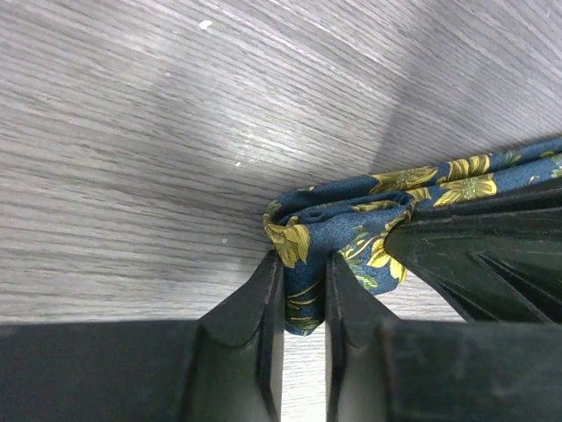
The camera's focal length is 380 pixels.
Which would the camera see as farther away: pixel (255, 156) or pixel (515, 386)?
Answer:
Pixel (255, 156).
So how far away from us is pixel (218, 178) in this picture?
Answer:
136 millimeters.
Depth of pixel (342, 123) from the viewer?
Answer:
149 millimeters.
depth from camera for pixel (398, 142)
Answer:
165 millimeters.
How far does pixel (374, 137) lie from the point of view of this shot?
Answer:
158 millimeters.
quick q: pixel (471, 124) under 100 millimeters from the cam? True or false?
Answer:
False.
